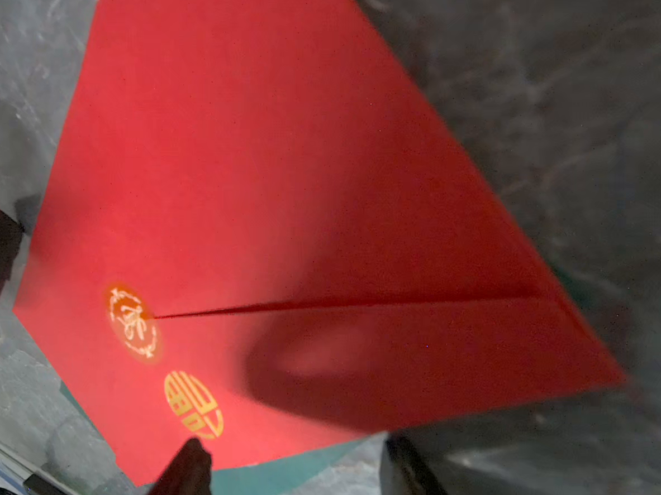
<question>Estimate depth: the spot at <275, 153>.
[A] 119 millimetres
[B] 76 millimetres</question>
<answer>[B]</answer>
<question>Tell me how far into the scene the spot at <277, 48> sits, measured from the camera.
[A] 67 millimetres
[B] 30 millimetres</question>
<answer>[A]</answer>
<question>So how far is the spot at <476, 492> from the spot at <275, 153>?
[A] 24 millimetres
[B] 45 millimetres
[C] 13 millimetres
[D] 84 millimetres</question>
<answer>[D]</answer>
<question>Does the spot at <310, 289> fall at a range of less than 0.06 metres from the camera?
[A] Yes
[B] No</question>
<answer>[B]</answer>
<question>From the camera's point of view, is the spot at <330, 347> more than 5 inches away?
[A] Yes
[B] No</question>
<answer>[B]</answer>
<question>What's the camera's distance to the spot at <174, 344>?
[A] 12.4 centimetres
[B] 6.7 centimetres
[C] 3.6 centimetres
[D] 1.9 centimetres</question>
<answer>[A]</answer>
